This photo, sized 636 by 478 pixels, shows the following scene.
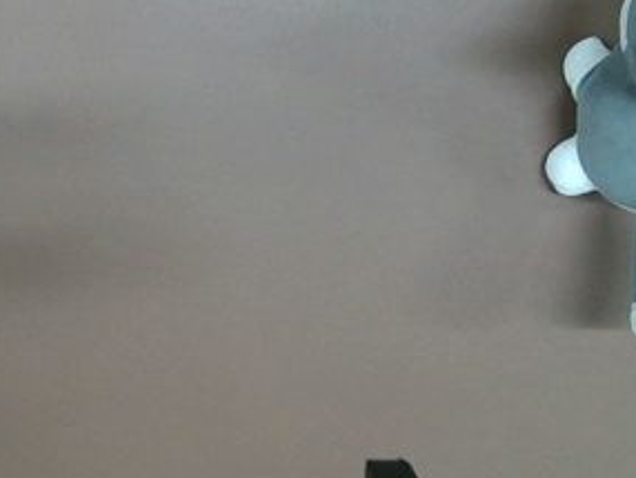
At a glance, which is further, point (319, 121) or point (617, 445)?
point (617, 445)

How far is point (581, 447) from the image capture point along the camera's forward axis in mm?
719

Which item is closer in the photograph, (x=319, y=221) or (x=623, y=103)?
(x=623, y=103)

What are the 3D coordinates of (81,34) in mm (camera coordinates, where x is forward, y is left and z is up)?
(567, 162, 141)

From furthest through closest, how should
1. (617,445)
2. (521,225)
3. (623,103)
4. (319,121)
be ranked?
1. (617,445)
2. (521,225)
3. (319,121)
4. (623,103)

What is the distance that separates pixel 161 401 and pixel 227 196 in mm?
164

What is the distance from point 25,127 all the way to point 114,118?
63 mm

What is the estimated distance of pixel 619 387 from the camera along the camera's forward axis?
71.1 cm

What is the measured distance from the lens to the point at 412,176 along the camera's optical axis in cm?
63.8

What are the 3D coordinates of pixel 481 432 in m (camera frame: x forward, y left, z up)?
(0.701, -0.121, -0.146)

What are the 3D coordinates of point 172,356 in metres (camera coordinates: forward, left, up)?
(0.641, 0.109, -0.087)

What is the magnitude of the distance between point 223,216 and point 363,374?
6.39 inches

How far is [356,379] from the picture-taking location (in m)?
0.67

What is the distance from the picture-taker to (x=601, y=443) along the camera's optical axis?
72.1 cm

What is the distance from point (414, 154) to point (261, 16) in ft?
0.49

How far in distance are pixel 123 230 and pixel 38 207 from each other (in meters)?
0.06

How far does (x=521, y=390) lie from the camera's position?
0.70m

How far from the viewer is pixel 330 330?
65.7 centimetres

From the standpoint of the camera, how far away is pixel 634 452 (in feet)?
2.39

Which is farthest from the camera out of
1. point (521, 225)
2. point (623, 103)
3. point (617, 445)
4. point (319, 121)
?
point (617, 445)

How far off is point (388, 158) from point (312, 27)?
4.28 inches

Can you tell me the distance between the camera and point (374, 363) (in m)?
0.67
